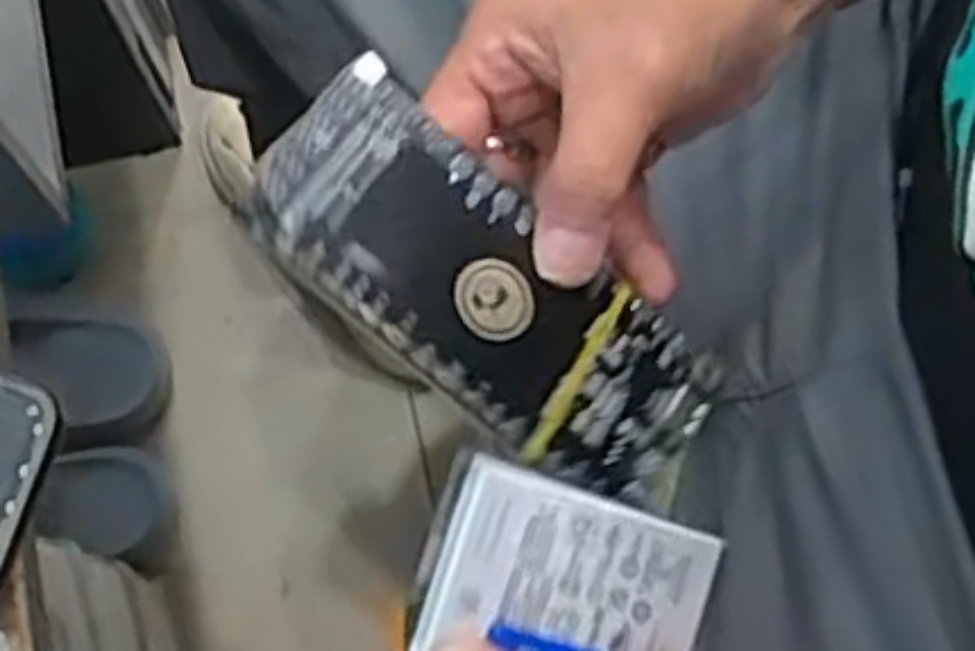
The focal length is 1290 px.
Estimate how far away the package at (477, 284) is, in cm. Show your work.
Opposite edges: (266, 149), (657, 505)
Physical size ≈ 14.6 cm
Apparent size = sqrt((657 - 266)^2 + (505 - 149)^2) = 529 px
Depth = focal length * physical size / apparent size = 1290 * 14.6 / 529 = 35.6 cm
